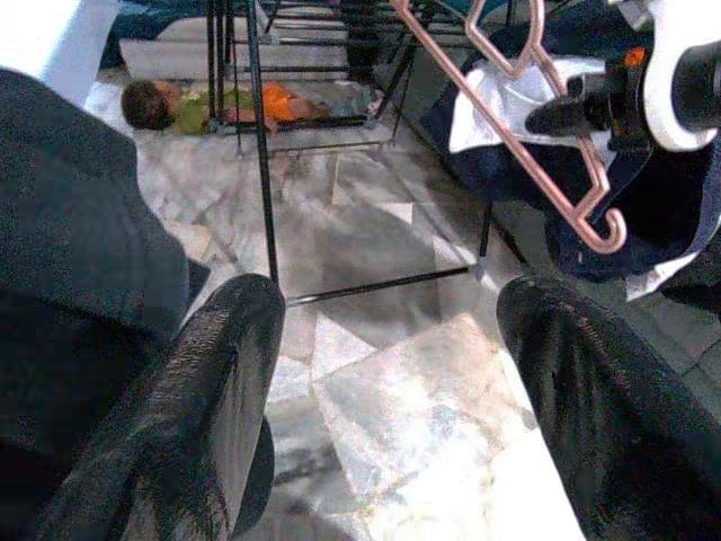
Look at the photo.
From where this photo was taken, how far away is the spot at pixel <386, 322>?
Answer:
102.2 centimeters
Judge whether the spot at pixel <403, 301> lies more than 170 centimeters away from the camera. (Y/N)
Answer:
N
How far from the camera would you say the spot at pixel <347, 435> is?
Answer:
82.9 centimeters
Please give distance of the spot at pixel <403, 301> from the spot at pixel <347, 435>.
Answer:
35.5 centimeters
